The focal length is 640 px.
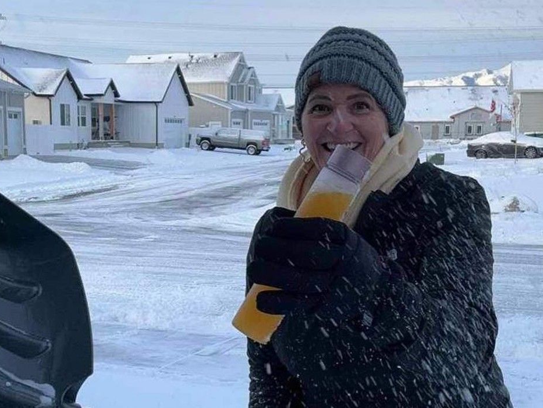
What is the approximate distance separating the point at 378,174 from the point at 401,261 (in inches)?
8.2

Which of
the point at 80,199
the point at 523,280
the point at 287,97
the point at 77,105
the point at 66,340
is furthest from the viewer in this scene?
the point at 287,97

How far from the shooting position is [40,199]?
49.9ft

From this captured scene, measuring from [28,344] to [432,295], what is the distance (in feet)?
2.92

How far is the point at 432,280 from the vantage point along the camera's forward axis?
135 cm

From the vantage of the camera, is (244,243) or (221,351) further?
(244,243)

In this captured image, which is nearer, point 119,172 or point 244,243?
point 244,243

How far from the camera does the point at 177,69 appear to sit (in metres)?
40.3

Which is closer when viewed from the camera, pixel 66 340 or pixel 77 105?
pixel 66 340

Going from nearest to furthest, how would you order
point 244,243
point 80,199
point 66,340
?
point 66,340, point 244,243, point 80,199

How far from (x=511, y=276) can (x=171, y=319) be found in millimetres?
4269

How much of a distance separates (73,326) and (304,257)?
701 mm

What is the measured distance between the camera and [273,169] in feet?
83.9

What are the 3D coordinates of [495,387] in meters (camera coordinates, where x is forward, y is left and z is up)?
(1.47, -0.50, -0.41)

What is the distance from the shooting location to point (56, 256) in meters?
1.54

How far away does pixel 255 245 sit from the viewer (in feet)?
4.01

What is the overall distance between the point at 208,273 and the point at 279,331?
6.34 meters

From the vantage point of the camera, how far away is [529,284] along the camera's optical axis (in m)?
7.47

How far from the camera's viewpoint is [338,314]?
118 centimetres

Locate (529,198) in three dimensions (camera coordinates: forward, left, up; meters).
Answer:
(13.88, -5.42, 0.12)

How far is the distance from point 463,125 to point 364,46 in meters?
75.3

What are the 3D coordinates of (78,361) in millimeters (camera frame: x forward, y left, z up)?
(1540, 471, -384)

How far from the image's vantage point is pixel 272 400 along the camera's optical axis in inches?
66.8
